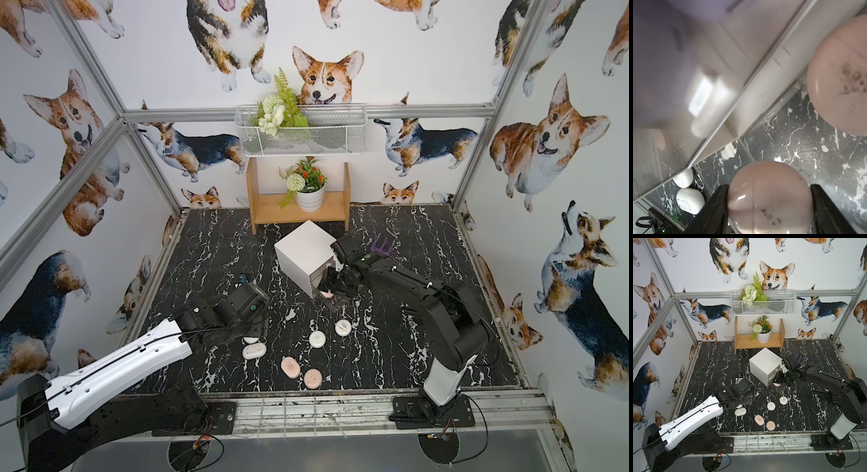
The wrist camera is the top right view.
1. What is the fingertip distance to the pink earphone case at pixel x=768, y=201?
About 0.021 meters.
